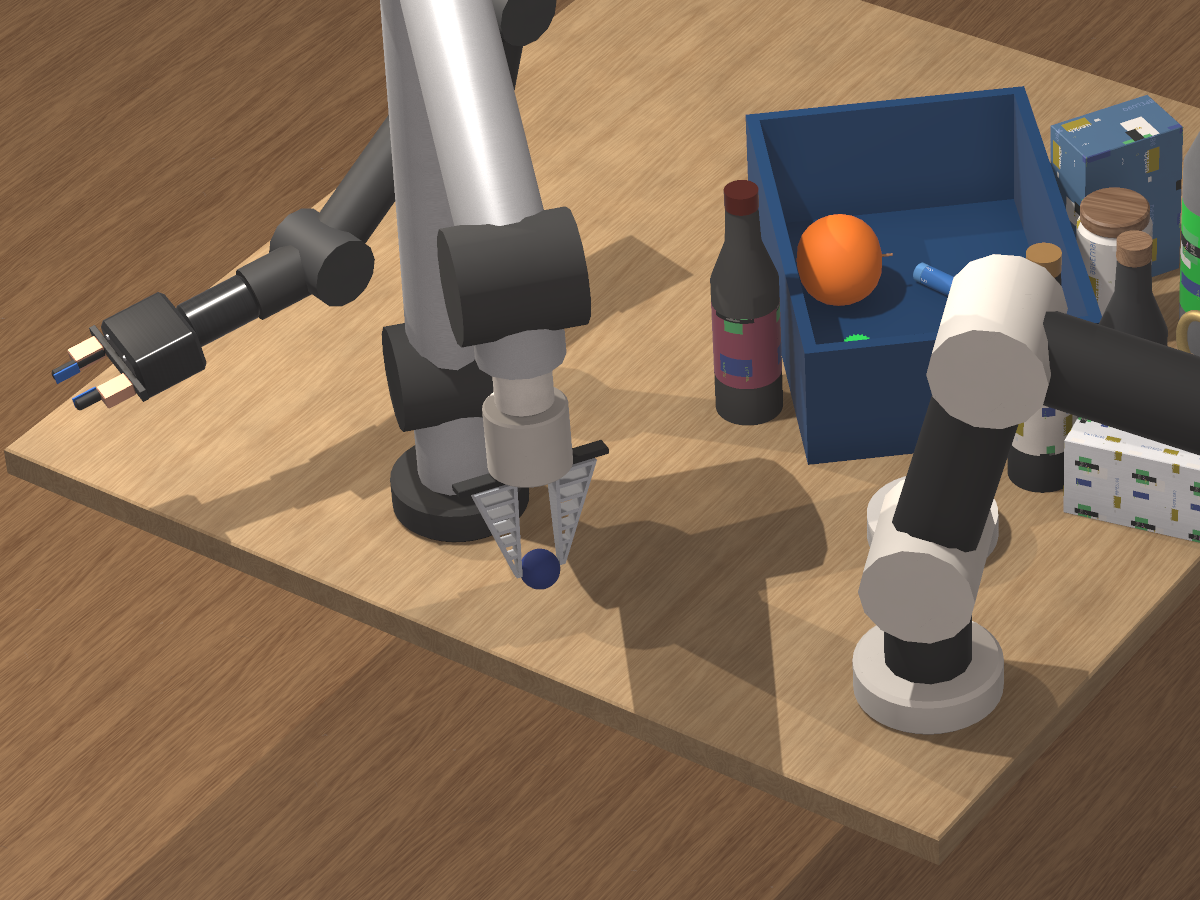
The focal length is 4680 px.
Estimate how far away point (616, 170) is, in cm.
446.4
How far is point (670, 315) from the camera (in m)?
4.270
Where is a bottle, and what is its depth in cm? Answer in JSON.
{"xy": [746, 316], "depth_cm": 405.9}
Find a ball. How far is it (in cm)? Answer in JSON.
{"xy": [540, 569], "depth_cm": 365.5}
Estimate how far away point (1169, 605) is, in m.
3.927
